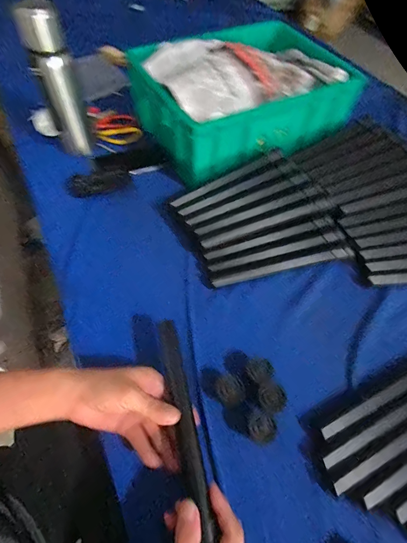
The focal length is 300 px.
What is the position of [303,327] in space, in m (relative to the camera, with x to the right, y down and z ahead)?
(0.153, 0.085, 0.462)

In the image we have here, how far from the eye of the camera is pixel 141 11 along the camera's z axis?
1190mm

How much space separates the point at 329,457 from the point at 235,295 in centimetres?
24.0

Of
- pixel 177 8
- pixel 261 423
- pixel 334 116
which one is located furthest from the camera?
pixel 177 8

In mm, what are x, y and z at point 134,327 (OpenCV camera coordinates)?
(-100, 81, 442)

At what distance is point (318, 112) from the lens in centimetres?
61.6

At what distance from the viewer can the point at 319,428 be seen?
0.376 m

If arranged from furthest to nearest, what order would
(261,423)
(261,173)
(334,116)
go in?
(334,116) → (261,173) → (261,423)

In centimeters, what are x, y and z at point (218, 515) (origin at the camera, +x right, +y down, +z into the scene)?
(1.5, 23.4, 29.2)

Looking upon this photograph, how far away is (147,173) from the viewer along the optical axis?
0.625 metres

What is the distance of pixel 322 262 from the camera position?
0.514 metres

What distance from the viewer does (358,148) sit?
0.631 metres

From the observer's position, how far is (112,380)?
0.334 meters

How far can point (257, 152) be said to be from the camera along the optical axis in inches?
23.27

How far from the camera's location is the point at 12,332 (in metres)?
1.098

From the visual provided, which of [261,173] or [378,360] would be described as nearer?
[378,360]

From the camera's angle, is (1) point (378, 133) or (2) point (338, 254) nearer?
(2) point (338, 254)

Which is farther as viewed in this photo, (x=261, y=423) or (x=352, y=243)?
(x=352, y=243)

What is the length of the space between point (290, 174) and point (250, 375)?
0.384 metres

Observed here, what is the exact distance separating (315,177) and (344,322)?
0.939ft

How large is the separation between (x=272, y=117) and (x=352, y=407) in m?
0.496

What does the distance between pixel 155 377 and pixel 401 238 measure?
19.35 inches

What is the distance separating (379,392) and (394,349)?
0.232 feet
